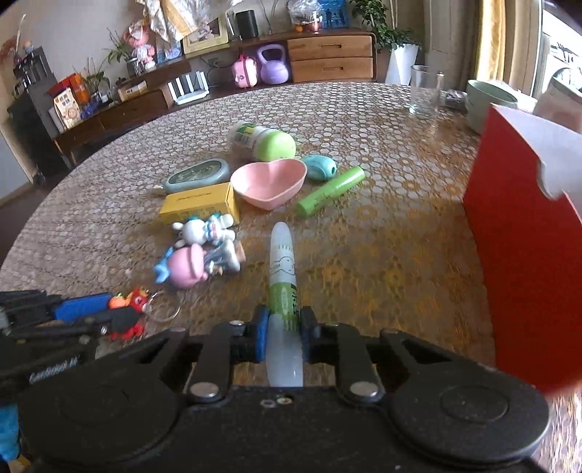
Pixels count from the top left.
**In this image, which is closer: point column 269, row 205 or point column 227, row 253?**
Point column 227, row 253.

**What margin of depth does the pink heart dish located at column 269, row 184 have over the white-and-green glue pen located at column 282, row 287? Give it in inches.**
Approximately 5.3 inches.

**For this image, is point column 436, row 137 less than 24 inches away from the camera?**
Yes.

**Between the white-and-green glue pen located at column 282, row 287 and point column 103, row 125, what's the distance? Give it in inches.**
Approximately 85.2 inches.

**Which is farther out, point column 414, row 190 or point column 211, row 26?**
Point column 211, row 26.

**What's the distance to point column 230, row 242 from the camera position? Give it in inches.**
Approximately 8.1 inches.

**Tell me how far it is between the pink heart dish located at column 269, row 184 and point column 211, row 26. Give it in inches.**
Approximately 71.9 inches.

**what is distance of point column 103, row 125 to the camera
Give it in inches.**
Approximately 60.4 inches.

